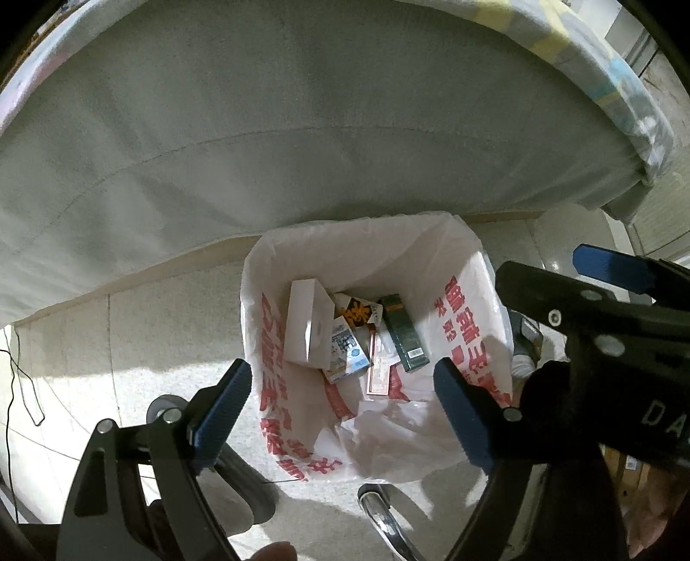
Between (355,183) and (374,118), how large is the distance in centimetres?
6.6

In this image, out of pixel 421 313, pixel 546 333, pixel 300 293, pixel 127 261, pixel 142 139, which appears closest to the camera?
pixel 142 139

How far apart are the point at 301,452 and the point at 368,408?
0.548ft

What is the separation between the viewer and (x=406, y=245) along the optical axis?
267 mm

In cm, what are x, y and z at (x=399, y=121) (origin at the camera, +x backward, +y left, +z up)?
(-13.2, -3.4, 10.0)

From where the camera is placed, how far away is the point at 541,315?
71mm

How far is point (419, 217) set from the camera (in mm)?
234

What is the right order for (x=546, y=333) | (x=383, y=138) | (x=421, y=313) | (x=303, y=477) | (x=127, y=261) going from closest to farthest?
(x=383, y=138) → (x=303, y=477) → (x=127, y=261) → (x=421, y=313) → (x=546, y=333)

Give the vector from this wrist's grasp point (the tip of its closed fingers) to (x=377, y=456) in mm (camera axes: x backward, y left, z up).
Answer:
(-58, -30, -104)

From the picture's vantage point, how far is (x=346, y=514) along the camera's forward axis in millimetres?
344

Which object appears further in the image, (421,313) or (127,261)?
(421,313)

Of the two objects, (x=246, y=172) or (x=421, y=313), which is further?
(x=421, y=313)

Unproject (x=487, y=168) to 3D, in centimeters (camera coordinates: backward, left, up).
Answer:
(-18.7, -12.6, 10.6)

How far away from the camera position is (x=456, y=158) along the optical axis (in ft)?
0.566

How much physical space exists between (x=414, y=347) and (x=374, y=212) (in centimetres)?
22.4

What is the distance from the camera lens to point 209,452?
0.219 feet

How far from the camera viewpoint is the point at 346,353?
37.3 centimetres

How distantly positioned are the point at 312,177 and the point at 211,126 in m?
0.082

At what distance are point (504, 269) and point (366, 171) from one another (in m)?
0.127

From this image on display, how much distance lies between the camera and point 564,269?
0.484 metres

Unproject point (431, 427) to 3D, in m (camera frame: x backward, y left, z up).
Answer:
(-0.214, -0.084, -0.129)

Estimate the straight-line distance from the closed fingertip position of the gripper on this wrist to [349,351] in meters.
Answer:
0.250

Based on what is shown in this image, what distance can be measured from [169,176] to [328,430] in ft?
0.883

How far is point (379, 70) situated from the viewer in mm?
93

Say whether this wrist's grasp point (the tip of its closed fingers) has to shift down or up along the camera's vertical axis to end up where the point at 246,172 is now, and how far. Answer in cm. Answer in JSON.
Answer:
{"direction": "up", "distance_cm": 11.1}

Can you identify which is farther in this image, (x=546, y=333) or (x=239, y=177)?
(x=546, y=333)

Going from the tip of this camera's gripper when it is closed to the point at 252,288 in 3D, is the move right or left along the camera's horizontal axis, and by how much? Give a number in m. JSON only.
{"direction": "left", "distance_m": 0.075}
